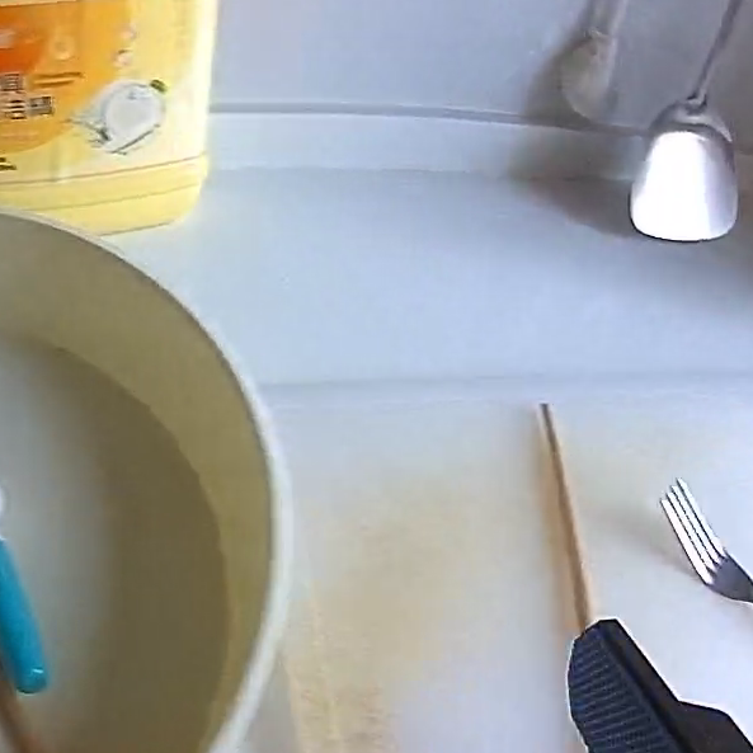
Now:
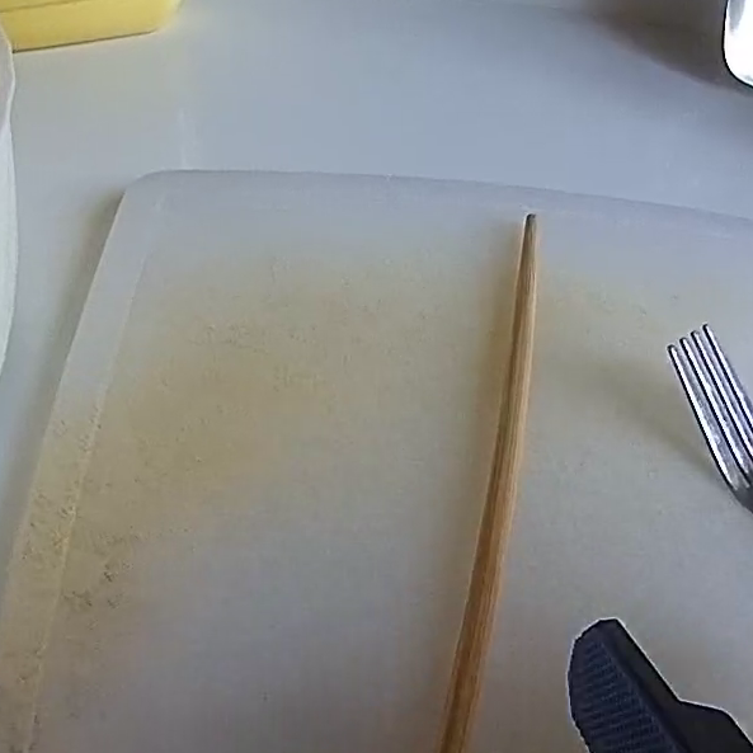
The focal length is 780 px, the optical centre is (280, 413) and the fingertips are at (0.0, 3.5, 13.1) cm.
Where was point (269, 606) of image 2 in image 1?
[477, 716]
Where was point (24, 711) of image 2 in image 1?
out of view
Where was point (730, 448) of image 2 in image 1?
[702, 559]
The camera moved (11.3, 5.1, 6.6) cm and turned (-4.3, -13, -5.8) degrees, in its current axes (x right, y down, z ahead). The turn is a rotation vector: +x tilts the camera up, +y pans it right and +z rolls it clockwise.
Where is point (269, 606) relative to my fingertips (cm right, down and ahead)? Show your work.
In image 1: (477, 716)
Lens distortion: significant, but it mostly cancels in the depth
With the camera's turn undone = (477, 716) rotated by (4.3, 13, 5.8) degrees = (639, 701)
Parallax in x = 639 − 269 = 370 px
Pixels from centre = 639 − 280 = 359 px
Depth = (focal length × move right − pixels from centre × move ahead) / parallax = (780 × 11.3 − 359 × 6.6) / 370 = (8814 − 2369.4) / 370 = 6444.6 / 370 = 17.4 cm
Right of the camera = (x − centre x) × depth / focal length = (269 − 280) × 17.4 / 780 = -0.2 cm
Down from the camera = (y − centre y) × depth / focal length = (606 − 413) × 17.4 / 780 = 4.3 cm
From the fingertips = (right, down, depth) − fingertips = (-0.2, 4.3, 17.4) − (0.0, 3.5, 13.1) = (-0.2, 0.8, 4.3) cm
Between the fingers? no
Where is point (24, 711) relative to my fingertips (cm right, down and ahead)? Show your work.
In image 1: out of view, so can't triangulate
Depth ≈ 15.2 cm
Right of the camera ≈ -5.5 cm
Down from the camera ≈ 6.4 cm
From the fingertips = (right, down, depth) − fingertips = (-5.5, 6.4, 15.2) − (0.0, 3.5, 13.1) = (-5.5, 2.9, 2.1) cm
Between the fingers? no
